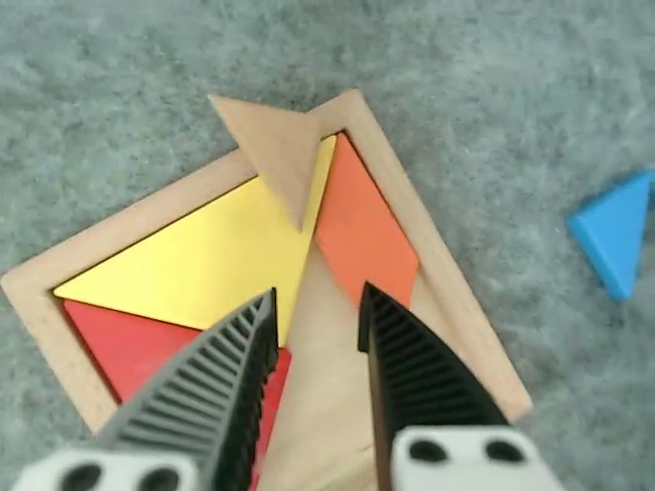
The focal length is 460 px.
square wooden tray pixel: x=463, y=308
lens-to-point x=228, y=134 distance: 14.2 centimetres
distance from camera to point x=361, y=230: 13.9 centimetres
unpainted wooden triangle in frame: True
